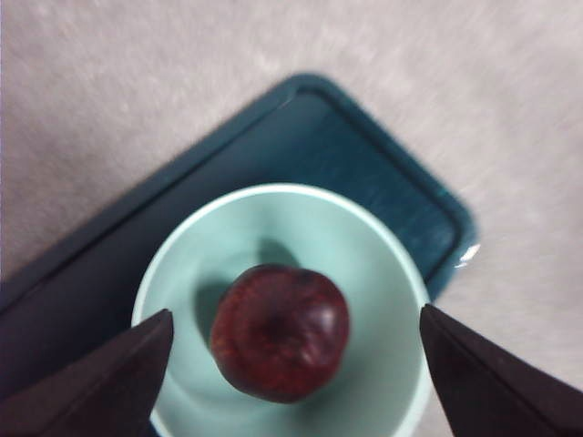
Input: Sideways, where's the dark tray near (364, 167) compared to the fingertips?
Output: Right by 0.043 metres
Input: To point the jaws dead-on at the plum, how much should they move horizontally and vertically in the gripper's own frame?
Output: Left by 0.008 metres and down by 0.035 metres
Input: Along the approach direction, how far is the dark tray past the fingertips?
Output: ~0.163 metres
Input: Is the pale green bowl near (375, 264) on the gripper's right or left side?
Output: Right
Input: The pale green bowl — how far ahead of the fingertips along the approach axis?
Output: ~0.082 metres
Input: By how much should the gripper move forward to bring its tips level with the plum?
Output: ~0.042 metres
